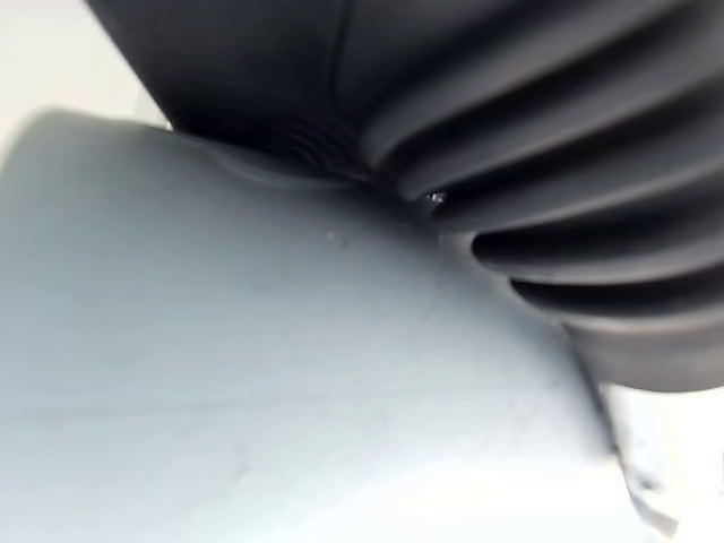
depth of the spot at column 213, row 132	77 millimetres
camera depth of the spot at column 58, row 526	41 millimetres
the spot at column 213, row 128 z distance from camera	76 millimetres
